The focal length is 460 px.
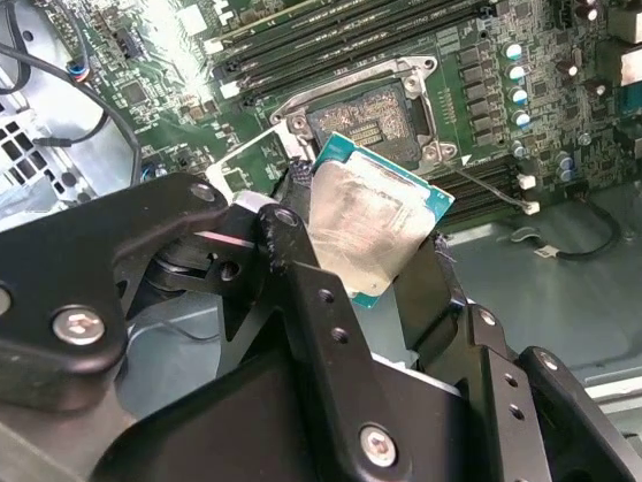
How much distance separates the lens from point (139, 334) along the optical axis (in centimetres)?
37.4

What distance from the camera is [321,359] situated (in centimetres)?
7.1

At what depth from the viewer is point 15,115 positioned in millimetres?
293

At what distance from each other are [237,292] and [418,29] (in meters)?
0.203

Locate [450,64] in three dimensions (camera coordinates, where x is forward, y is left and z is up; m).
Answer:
(0.259, -0.074, 0.100)

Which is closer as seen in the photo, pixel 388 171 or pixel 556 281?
pixel 388 171

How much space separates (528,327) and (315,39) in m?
0.195

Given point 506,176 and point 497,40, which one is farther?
point 506,176

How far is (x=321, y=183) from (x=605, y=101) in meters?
0.222

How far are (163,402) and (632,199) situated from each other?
0.314 meters

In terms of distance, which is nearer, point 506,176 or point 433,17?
point 433,17

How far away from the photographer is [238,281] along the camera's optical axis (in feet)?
0.359

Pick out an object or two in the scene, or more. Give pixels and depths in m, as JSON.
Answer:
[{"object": "cpu", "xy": [368, 223], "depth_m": 0.146}, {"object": "thin locking lever", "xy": [495, 189], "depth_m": 0.300}]

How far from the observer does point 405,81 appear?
0.260 m

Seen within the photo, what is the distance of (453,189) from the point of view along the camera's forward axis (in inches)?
11.89

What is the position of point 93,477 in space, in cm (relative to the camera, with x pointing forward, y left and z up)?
(5.3, 2.7, -2.8)

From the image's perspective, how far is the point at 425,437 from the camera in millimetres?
76

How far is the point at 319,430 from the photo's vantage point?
6.3 centimetres
